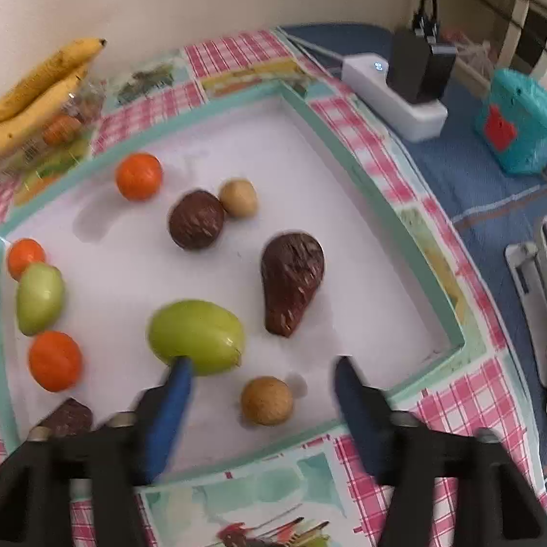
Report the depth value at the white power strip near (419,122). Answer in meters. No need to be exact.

0.20 meters from the camera.

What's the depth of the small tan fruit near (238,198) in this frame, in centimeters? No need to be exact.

The camera is 17 centimeters from the small tan fruit near (238,198).

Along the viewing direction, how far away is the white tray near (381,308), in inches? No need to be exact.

The white tray near (381,308) sits about 6 inches away.

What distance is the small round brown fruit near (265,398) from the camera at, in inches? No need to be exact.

Roughly 5 inches from the viewpoint.

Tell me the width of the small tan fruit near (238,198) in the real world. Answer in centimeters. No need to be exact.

I'd estimate 2 centimeters.

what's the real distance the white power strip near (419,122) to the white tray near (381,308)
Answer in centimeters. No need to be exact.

Close to 17 centimeters.

